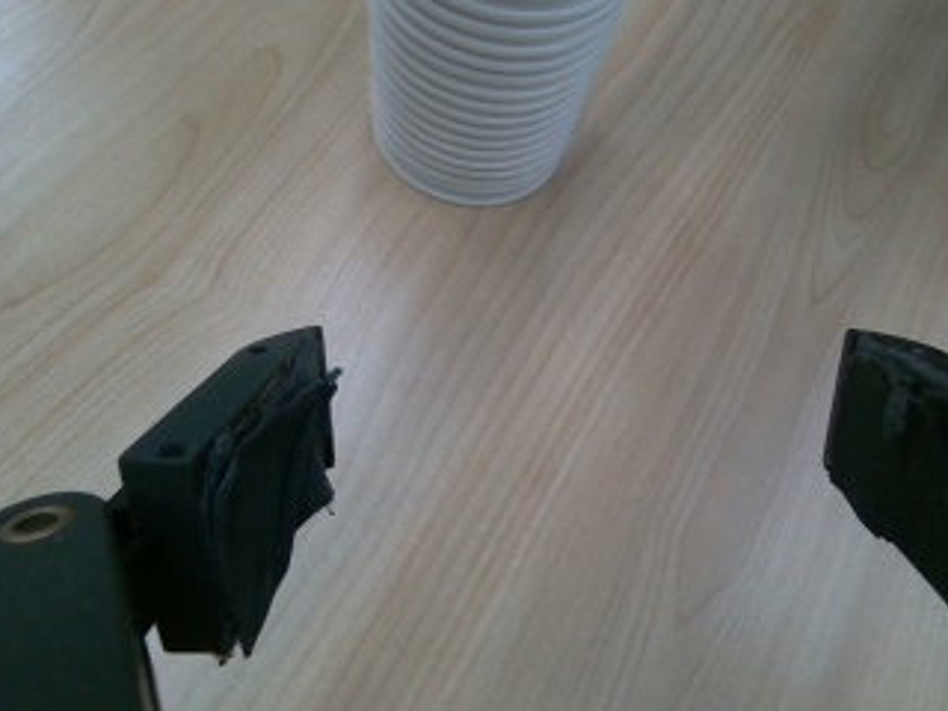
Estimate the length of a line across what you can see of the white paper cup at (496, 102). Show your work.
True size ≈ 6.8 cm
Opposite edges: (374, 102), (585, 102)
Size in pixels = 585 − 374 = 211 px
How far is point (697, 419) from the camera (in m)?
0.216
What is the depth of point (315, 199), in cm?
22.0
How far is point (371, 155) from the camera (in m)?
0.230
